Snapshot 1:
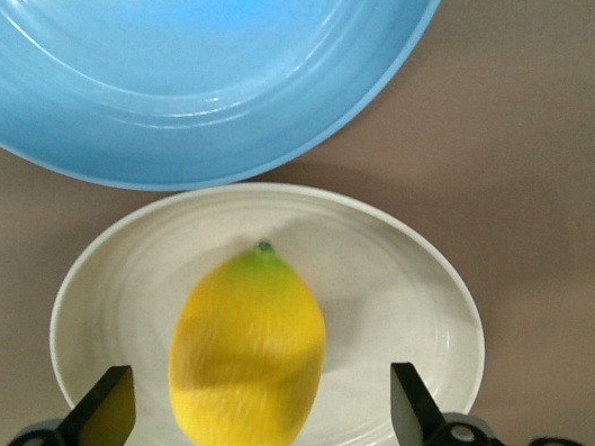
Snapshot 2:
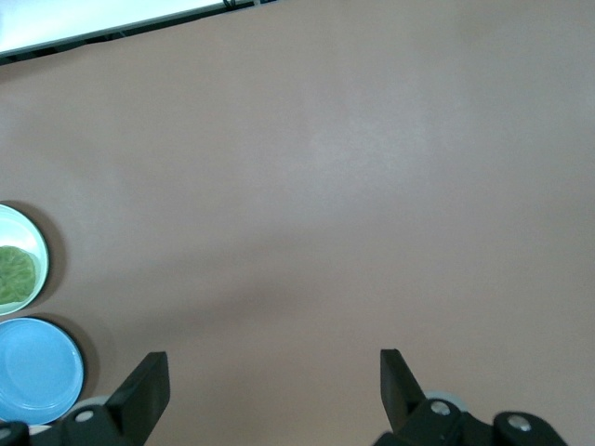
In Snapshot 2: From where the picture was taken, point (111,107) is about sixty-one centimetres away.
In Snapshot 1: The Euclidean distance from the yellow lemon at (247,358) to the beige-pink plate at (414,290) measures eight centimetres.
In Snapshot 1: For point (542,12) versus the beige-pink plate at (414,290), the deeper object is the beige-pink plate at (414,290).
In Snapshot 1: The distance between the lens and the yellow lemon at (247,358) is sixteen centimetres.
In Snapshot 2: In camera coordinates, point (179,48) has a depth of sixty centimetres.
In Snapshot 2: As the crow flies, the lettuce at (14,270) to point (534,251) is ninety-one centimetres.
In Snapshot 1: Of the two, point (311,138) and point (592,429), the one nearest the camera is point (311,138).
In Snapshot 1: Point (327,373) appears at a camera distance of twenty-two centimetres.
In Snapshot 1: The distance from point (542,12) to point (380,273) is twelve centimetres.
